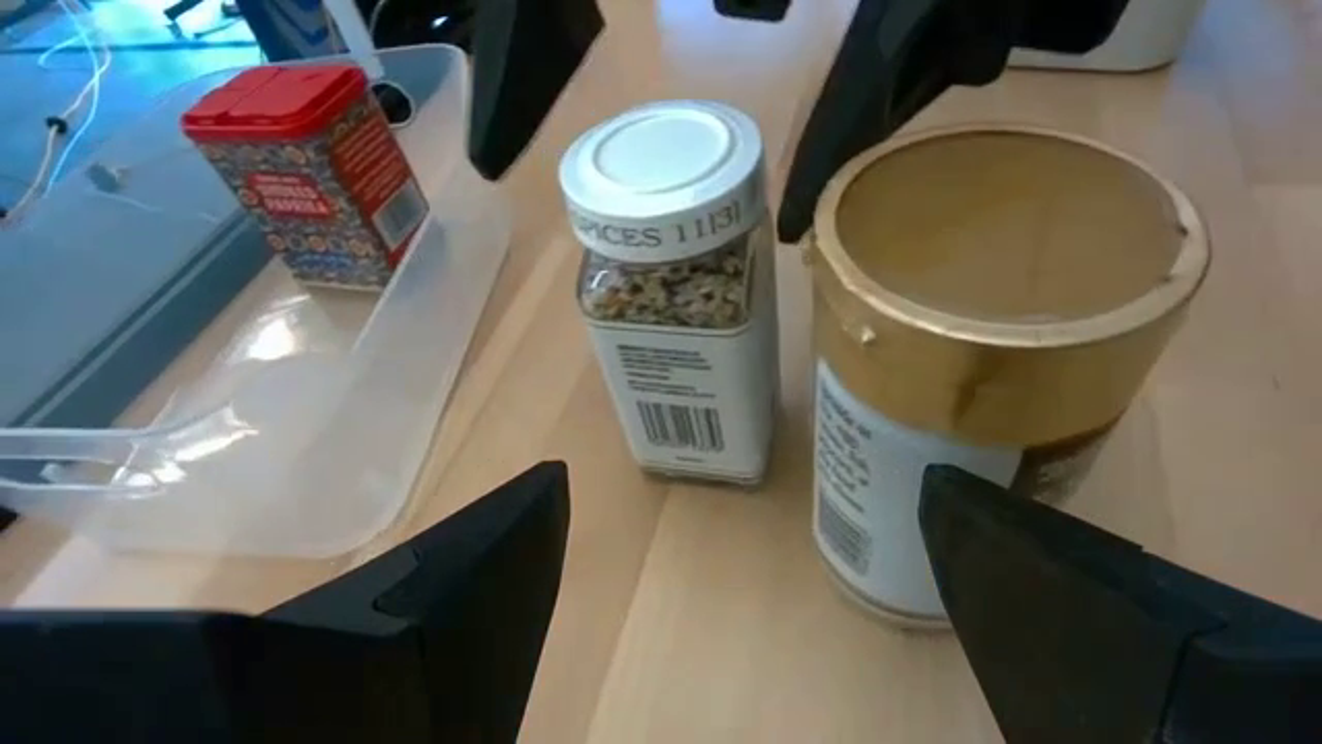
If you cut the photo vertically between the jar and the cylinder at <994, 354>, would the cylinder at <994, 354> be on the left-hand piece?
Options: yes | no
no

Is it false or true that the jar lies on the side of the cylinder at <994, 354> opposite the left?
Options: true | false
false

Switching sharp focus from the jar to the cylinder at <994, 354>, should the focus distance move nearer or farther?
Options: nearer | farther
nearer

